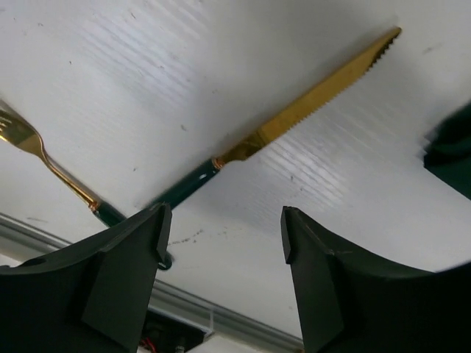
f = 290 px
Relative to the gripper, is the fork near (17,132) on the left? yes
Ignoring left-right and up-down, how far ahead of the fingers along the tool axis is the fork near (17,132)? 5.3 cm
